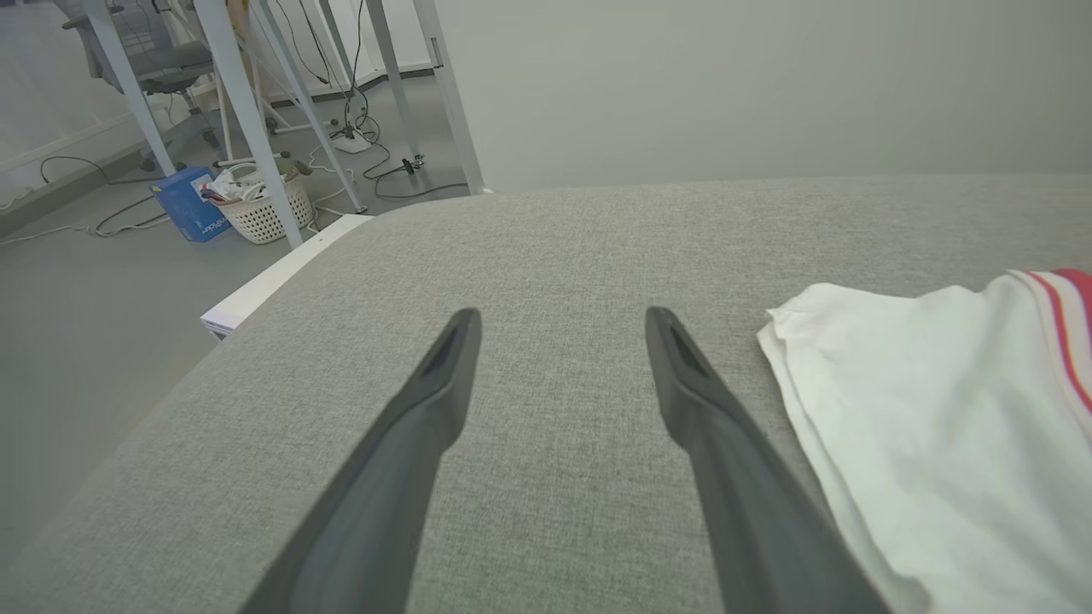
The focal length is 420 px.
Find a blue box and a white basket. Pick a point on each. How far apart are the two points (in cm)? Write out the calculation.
Blue box: at (194, 214), depth ≈ 123.8 cm
White basket: at (252, 216), depth ≈ 113.8 cm
Difference across the image ≈ 26.0 cm
Depth difference = 123.8 - 113.8 = 10.0 cm
Straight-line distance = √(difference across the image² + depth difference²) = √(26.0² + 10.0²) = 27.9 cm
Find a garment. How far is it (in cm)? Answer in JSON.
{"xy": [934, 382], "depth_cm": 14.9}
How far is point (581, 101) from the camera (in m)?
0.527
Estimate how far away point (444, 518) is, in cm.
14.8
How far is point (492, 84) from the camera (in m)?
0.543
